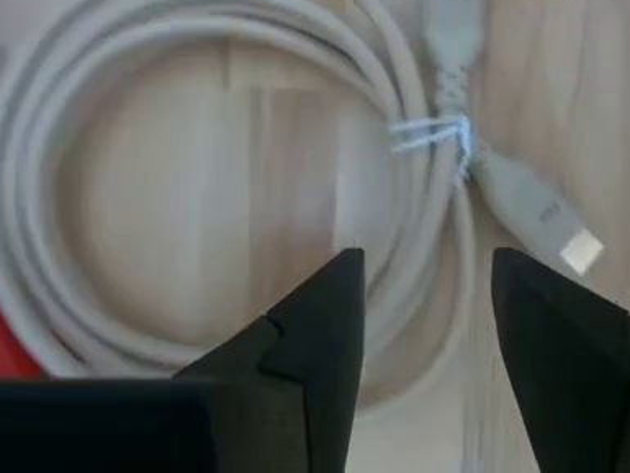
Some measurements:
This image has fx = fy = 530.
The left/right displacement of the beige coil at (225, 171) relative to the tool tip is 6.4 cm to the left.
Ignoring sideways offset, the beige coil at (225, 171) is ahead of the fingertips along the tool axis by 7.2 cm.
